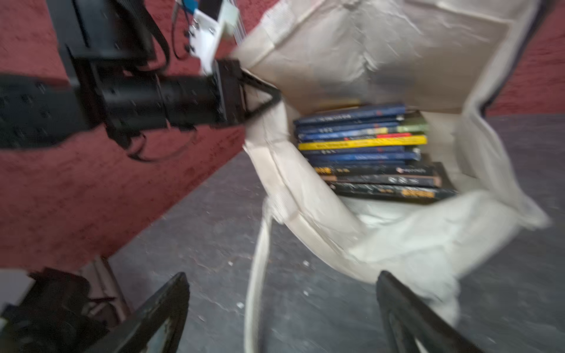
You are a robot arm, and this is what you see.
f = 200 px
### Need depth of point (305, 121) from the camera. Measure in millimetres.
Looks like 356 mm.

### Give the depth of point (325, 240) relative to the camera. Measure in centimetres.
About 23.6 cm.

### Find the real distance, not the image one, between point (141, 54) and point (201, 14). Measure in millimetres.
My estimate is 81 mm.

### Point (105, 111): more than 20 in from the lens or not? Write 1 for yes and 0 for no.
0

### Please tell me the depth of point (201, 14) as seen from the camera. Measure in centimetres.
22.4 cm, roughly.

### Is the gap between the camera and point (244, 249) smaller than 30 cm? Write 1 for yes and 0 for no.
0

